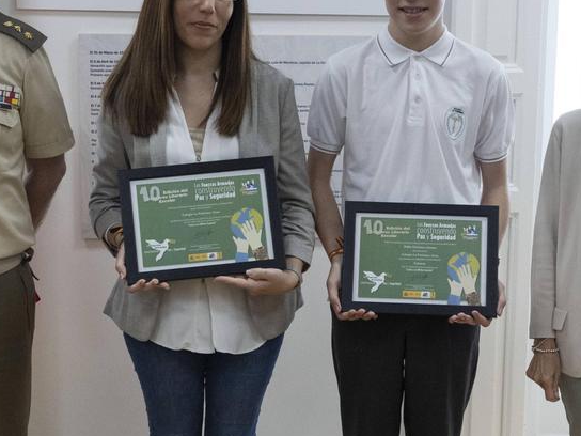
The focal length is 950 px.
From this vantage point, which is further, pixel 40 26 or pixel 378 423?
pixel 40 26

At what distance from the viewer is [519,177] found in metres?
2.85

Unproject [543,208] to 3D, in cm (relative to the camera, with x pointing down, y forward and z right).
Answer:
(-2, 207, 56)

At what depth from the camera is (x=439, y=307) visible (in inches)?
79.3

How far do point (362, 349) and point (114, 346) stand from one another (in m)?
1.12

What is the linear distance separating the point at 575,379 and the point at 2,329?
127 cm

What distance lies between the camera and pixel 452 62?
207cm

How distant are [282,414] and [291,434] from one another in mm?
74

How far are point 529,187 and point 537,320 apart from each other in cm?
88

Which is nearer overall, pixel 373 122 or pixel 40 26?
pixel 373 122

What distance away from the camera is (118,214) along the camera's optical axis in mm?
2083

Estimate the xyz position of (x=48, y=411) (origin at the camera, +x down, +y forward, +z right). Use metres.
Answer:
(0.61, 2.97, -0.76)

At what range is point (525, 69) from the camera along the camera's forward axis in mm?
2799

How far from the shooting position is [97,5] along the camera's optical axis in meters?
2.77

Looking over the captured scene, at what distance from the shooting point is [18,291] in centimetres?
215

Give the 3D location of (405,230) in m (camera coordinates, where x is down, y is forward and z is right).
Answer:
(0.03, 2.01, 0.25)

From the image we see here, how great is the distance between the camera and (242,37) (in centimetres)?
205

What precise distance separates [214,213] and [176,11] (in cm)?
43

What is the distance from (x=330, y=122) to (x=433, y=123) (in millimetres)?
236

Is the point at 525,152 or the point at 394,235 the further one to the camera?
the point at 525,152

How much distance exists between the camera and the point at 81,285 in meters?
2.91
